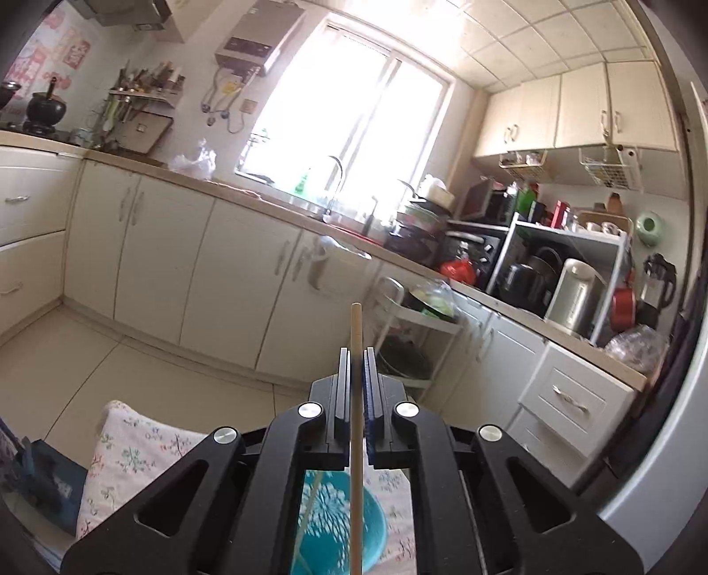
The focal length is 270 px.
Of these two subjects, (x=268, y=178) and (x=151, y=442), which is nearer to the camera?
(x=151, y=442)

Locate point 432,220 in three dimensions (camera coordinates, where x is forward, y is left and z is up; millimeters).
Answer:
(1443, -448, 376)

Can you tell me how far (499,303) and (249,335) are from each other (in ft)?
3.451

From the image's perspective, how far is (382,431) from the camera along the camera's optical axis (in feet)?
0.242

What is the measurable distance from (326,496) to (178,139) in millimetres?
1783

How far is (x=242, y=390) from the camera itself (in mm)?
1090

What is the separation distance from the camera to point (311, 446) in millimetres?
68

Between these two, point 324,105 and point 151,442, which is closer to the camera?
point 151,442

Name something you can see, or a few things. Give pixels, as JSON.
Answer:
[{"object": "wooden chopstick", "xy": [355, 327]}, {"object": "teal perforated basket", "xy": [330, 527]}]

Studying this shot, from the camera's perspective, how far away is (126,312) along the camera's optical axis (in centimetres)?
92.5

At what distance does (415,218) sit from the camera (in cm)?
144.2

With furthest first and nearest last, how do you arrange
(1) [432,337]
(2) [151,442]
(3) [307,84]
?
(3) [307,84] > (1) [432,337] > (2) [151,442]

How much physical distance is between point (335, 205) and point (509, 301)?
3.703ft

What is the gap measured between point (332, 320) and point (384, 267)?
0.327m

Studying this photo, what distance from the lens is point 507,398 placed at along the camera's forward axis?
31.11 inches

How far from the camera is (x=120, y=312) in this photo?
913 mm

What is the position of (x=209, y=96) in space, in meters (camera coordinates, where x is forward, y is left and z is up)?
(1.173, 0.856, 1.149)

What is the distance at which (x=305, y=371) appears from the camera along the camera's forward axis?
1.241 metres
